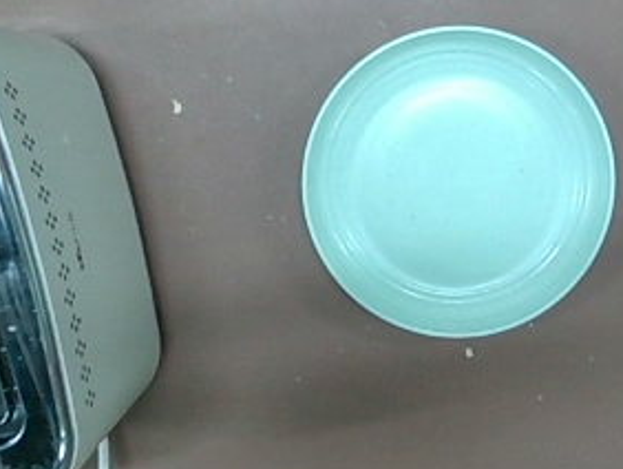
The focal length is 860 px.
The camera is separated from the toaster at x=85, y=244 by 47.0 cm.
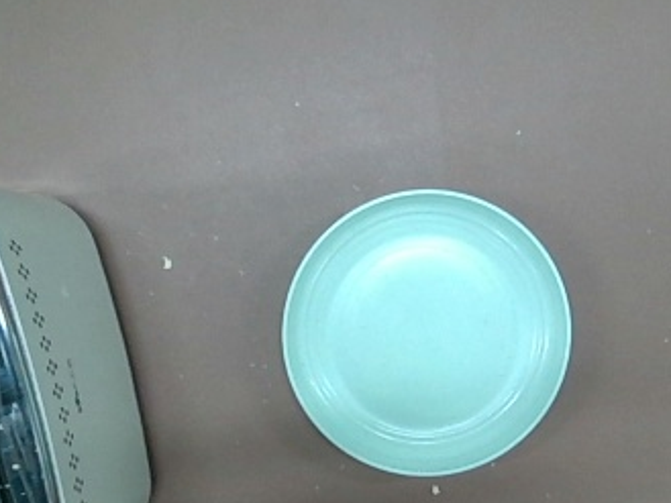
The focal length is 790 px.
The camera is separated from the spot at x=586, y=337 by 55.9 cm.
